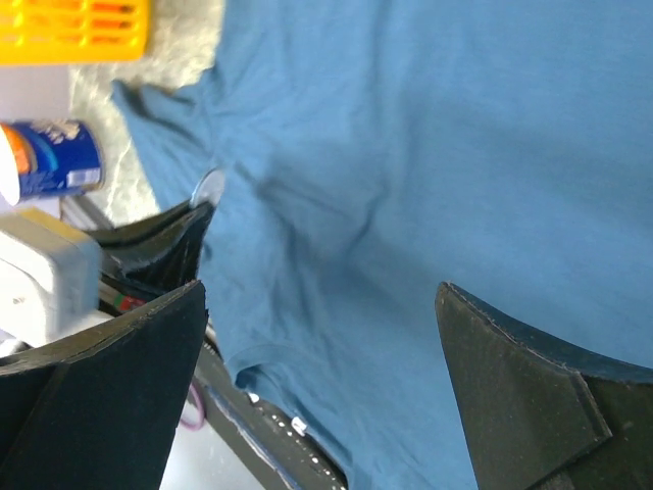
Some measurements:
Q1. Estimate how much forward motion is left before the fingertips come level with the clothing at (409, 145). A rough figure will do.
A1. 13 cm

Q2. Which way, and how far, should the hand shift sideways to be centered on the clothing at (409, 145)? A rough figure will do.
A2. Right 5 cm

